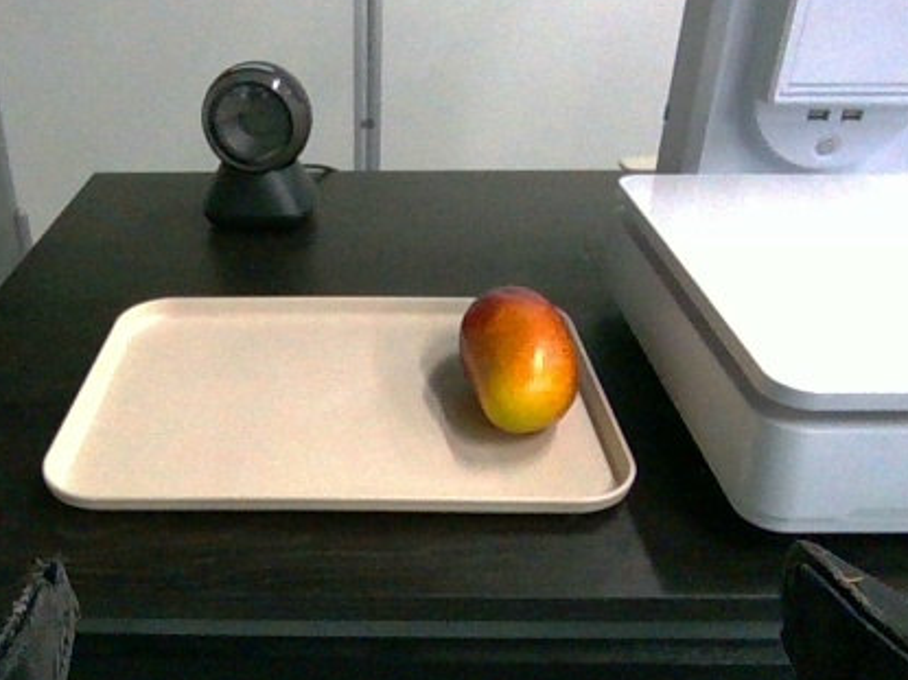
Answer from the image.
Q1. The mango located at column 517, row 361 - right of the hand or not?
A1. Yep.

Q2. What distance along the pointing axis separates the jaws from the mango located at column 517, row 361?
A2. Roughly 326 millimeters ahead of the tips.

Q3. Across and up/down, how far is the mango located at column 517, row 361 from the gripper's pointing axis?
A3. You'd move 84 millimeters right and 159 millimeters down.

